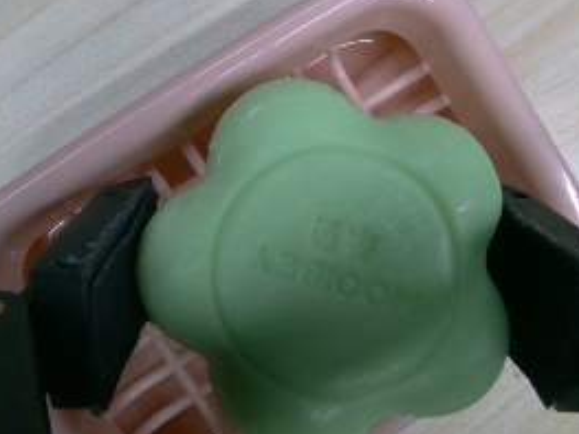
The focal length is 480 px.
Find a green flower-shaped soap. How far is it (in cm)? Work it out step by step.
Location: (315, 283)
Edges: (139, 272), (486, 252)
Span in the image = √((486 - 139)² + (272 - 252)²) = 348 px
True span ≈ 5.6 cm
Depth = focal length · true span / span in the image = 480 · 5.6 / 348 = 7.7 cm
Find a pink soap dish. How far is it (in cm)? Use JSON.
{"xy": [384, 36], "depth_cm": 11.6}
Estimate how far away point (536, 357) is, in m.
0.076
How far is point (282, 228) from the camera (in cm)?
7.2
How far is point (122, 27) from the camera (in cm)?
12.5
